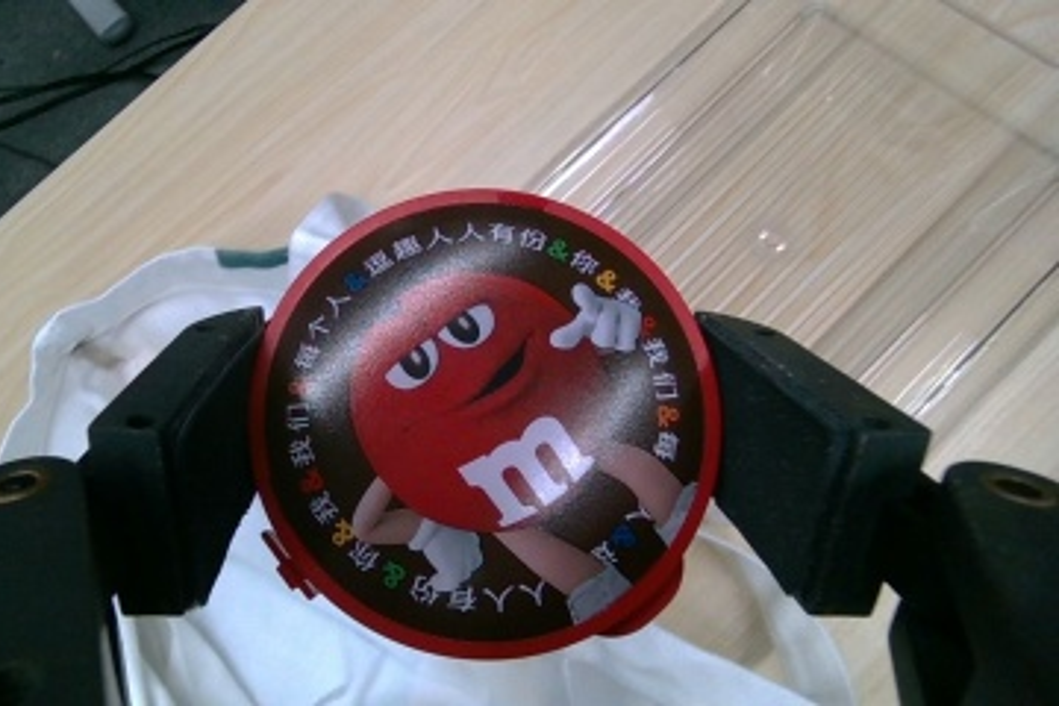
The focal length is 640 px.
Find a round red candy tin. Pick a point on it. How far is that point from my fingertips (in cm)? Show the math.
Where the fingertips would meet: at (492, 364), depth: about 11.2 cm
Round red candy tin: at (483, 401), depth: about 8.5 cm
Ahead = object depth - fingertip depth = 8.5 - 11.2 = -2.7 cm
Right of the fingertips: about -0.3 cm
Down from the fingertips: about 0.4 cm
Distance = sqrt(ahead^2 + right^2 + down^2) = sqrt((-2.7)^2 + (-0.3)^2 + 0.4^2) = 2.7 cm
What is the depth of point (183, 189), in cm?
38.1
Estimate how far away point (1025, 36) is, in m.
0.326
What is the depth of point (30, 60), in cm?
125.5
